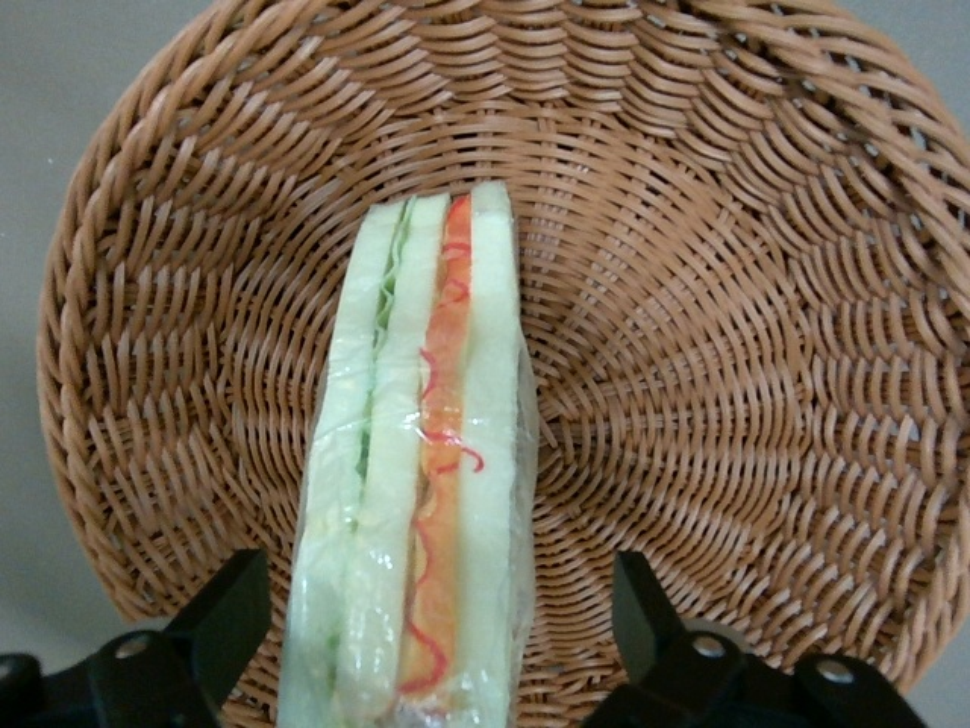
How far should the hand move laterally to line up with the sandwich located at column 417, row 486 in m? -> left 0.004
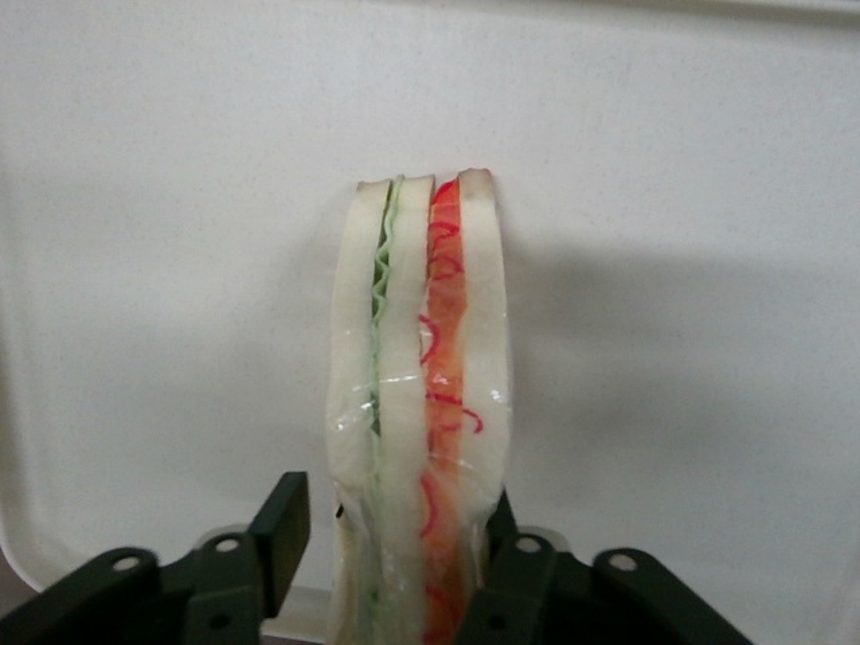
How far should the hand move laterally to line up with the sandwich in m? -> right 0.009
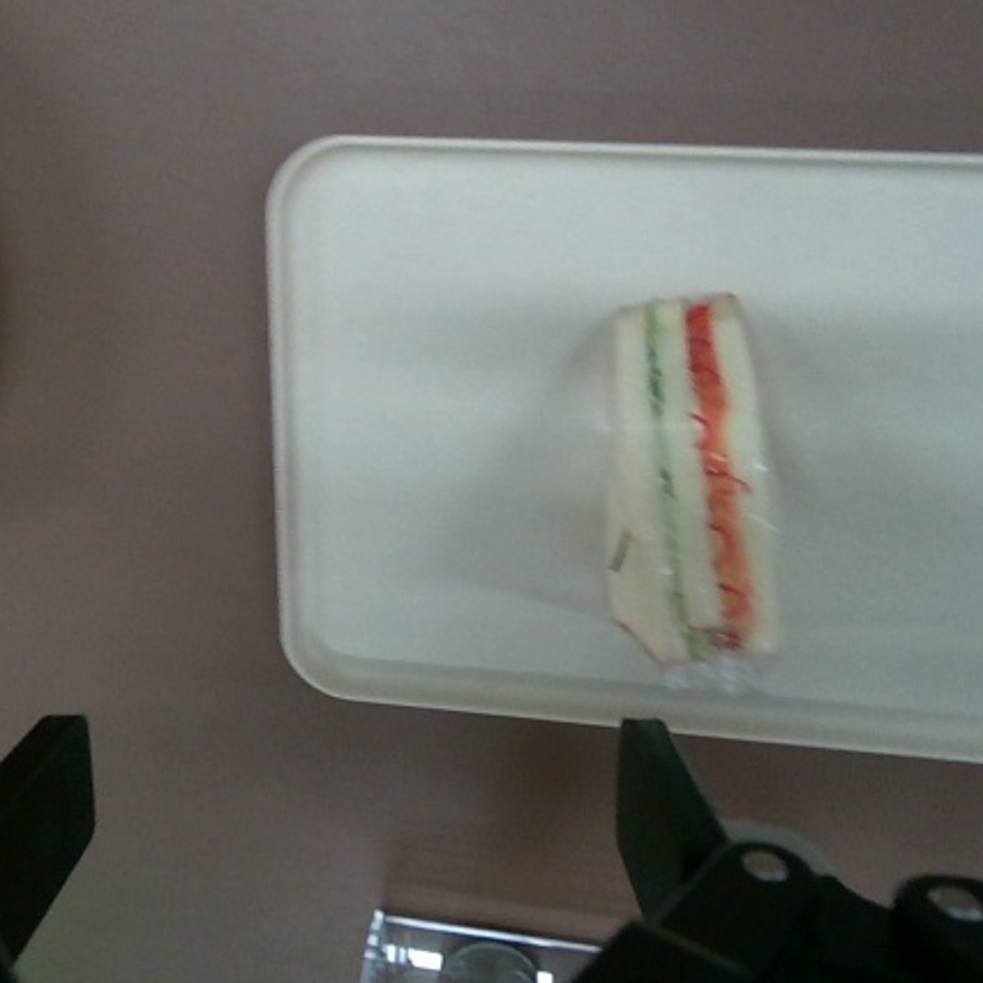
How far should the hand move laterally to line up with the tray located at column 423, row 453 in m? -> right 0.011
